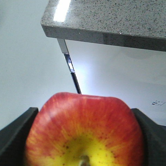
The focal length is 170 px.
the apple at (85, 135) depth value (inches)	3.4
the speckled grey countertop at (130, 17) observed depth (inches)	13.1
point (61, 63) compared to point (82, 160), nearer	point (82, 160)
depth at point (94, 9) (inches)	13.8
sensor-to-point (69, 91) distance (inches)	48.2
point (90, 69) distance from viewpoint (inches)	19.3
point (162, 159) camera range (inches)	2.8
